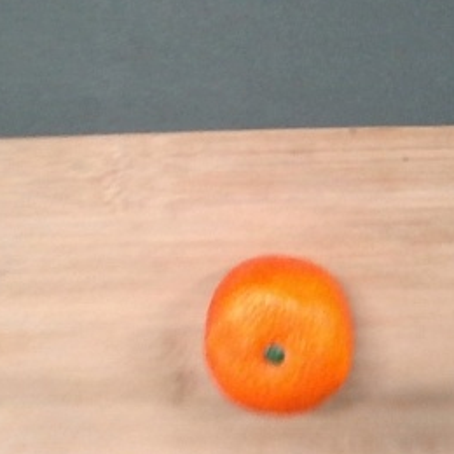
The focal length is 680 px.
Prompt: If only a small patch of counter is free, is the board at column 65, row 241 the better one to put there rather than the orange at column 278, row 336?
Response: No.

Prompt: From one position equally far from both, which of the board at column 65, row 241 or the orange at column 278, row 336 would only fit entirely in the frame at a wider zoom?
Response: The board.

